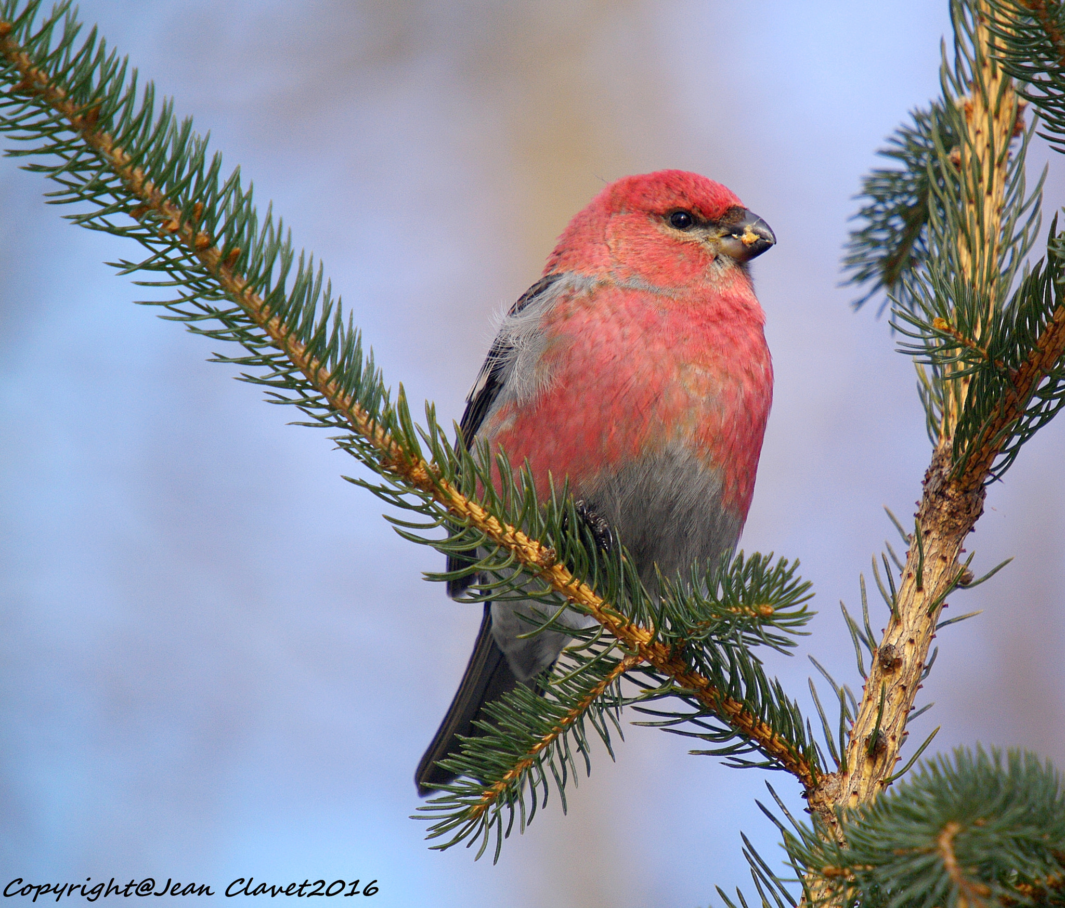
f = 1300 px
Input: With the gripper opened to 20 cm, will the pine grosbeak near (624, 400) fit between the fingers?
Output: Yes
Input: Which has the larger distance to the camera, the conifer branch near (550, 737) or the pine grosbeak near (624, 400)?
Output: The pine grosbeak is further away.
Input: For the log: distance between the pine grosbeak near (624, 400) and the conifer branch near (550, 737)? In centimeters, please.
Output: 10.7 cm or so.
